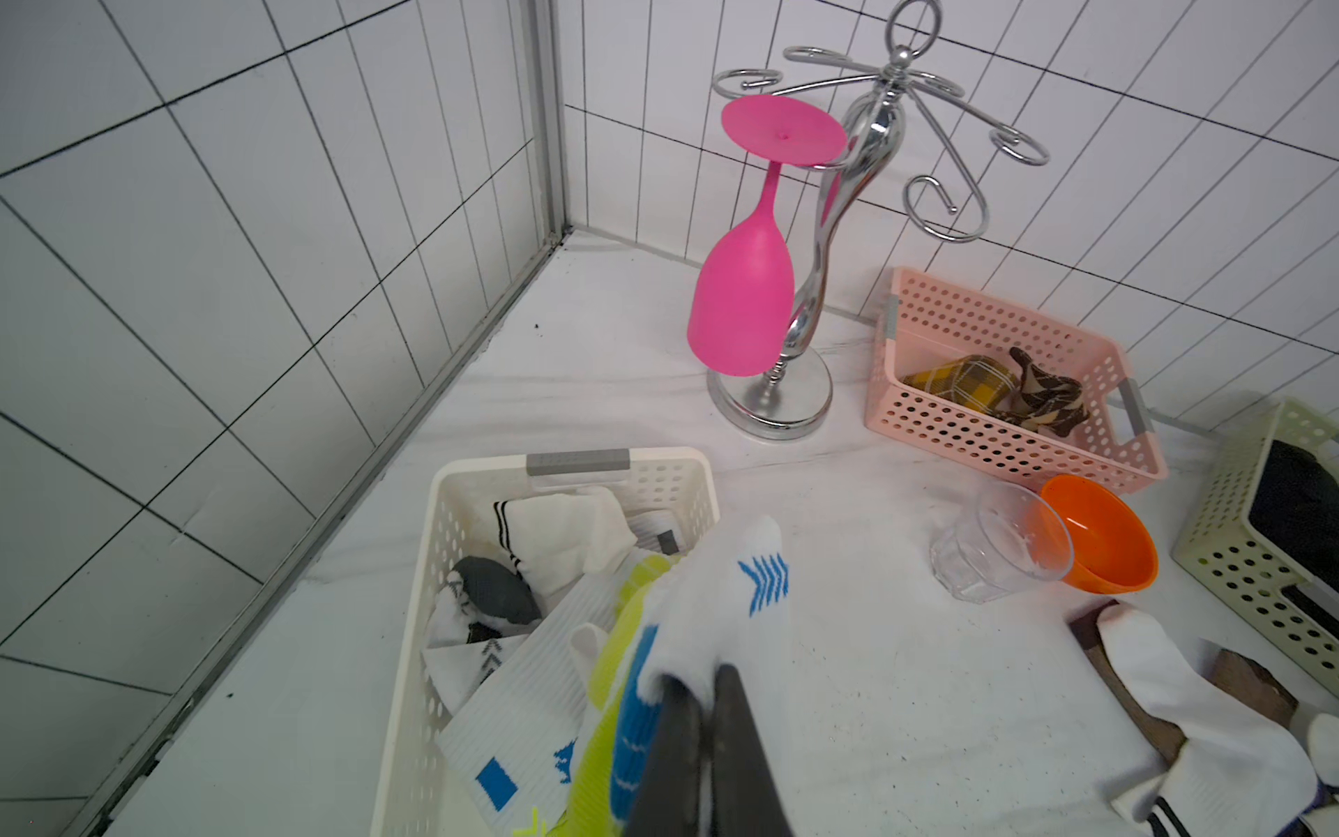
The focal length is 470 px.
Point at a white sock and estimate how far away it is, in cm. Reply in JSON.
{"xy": [565, 536], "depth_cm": 34.6}
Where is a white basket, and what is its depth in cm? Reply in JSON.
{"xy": [653, 478], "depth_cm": 39.5}
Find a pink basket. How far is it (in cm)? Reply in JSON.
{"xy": [941, 321], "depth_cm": 63.5}
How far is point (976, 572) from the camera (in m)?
0.405
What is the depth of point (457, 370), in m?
0.506
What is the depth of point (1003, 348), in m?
0.634
